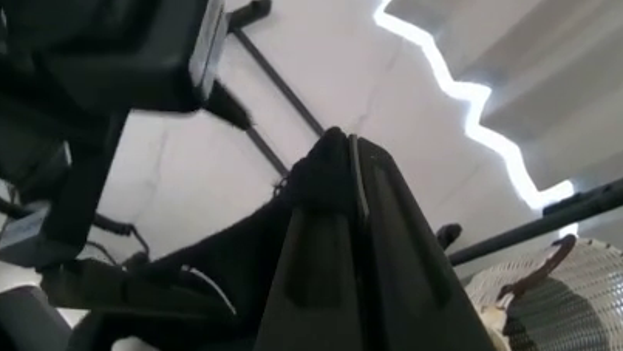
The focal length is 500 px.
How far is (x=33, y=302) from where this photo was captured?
63.9 cm

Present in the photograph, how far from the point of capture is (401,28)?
1398 mm

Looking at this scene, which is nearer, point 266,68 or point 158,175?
point 158,175

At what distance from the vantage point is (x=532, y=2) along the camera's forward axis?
1141 millimetres

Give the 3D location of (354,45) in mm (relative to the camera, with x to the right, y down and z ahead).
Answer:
(114, -348, 1338)

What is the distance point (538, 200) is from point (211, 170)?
2.855ft

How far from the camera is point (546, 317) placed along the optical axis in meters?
0.997

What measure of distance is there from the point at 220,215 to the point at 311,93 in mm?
397

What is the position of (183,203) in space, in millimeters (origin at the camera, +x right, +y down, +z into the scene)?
(-264, 57, 1026)

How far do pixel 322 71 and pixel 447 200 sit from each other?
1.491 ft

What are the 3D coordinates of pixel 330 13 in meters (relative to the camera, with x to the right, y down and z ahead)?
(0.049, -0.438, 1.345)

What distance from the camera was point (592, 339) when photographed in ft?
3.069

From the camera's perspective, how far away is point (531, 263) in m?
0.734

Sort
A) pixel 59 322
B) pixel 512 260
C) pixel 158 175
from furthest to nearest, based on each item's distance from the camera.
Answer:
pixel 158 175, pixel 512 260, pixel 59 322

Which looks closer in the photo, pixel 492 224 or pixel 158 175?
pixel 158 175

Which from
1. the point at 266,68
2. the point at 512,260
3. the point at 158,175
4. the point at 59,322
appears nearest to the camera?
the point at 59,322

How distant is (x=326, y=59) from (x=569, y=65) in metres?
0.574

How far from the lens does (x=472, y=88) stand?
1377 mm

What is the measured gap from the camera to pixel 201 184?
105.5 cm

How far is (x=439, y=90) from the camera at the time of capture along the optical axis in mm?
1380

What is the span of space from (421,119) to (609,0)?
49.3cm

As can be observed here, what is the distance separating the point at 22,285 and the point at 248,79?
698 millimetres

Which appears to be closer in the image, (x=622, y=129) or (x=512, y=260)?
(x=512, y=260)
